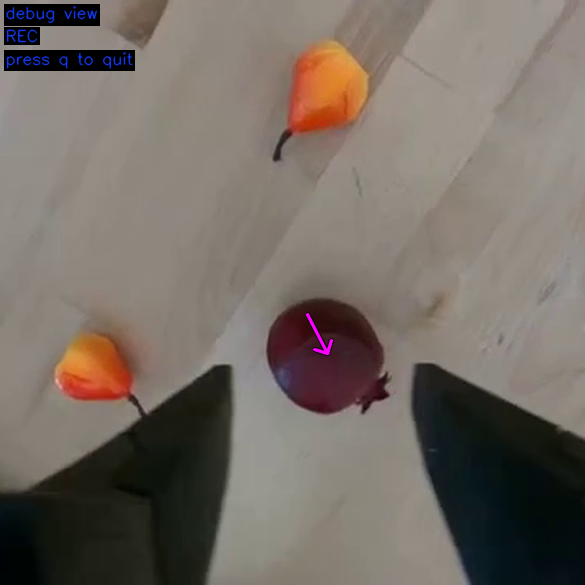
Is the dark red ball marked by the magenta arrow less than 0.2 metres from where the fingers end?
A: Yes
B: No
A

